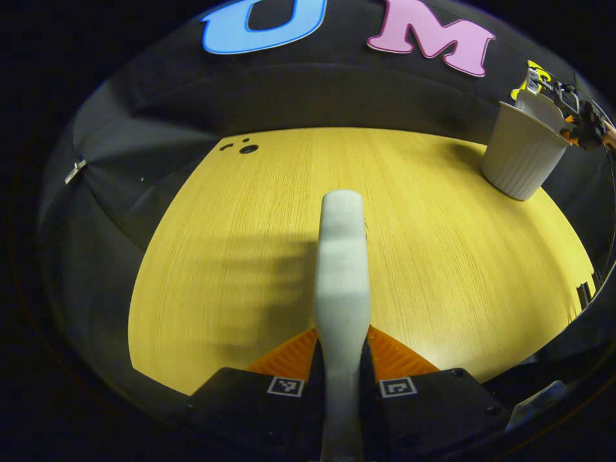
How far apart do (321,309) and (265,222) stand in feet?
0.802

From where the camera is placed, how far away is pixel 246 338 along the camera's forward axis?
0.694ft

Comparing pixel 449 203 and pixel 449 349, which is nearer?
pixel 449 349

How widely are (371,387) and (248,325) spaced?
197 millimetres

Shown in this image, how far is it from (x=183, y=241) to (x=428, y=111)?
749mm

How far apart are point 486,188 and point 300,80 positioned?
1.908ft

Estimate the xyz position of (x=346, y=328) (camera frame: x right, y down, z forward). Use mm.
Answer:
(20, 63, 104)

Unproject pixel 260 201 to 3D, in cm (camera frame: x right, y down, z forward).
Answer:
(-9.0, -6.2, 37.0)

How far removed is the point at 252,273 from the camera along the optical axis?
27.2cm

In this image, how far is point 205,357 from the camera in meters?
0.192

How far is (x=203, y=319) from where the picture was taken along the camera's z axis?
23.0 centimetres

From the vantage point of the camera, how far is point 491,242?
0.256 meters

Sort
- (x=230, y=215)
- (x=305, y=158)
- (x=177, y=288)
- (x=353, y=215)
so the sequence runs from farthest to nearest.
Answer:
(x=305, y=158) → (x=230, y=215) → (x=177, y=288) → (x=353, y=215)

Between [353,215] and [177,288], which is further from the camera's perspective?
[177,288]

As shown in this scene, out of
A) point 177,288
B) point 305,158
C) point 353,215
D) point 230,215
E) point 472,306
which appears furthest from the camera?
point 305,158

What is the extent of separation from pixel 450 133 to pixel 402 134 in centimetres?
19.5

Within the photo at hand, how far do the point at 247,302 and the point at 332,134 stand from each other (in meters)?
0.543

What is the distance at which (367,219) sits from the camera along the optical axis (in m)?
0.319

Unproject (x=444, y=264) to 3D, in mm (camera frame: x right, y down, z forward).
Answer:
(198, 56, 247)

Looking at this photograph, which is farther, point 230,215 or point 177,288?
point 230,215

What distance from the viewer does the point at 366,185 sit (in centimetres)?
37.6

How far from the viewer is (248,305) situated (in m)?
0.241

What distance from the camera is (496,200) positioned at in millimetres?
323
